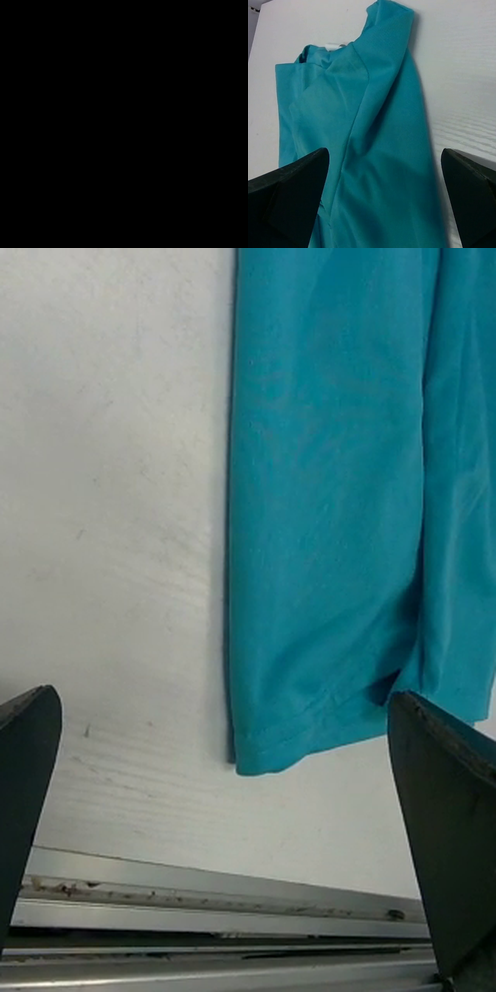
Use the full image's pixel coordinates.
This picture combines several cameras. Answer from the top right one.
(1) how far do I still have to push forward to be even with the teal fabric at pixel 371,130
Give it in centimeters. Tell me briefly.
Solution: 3 centimeters or so.
(2) How much do the fingers need to go left or right to get in line with the teal fabric at pixel 371,130? Give it in centimeters. Tell me briefly.
Solution: About 1 centimeter left.
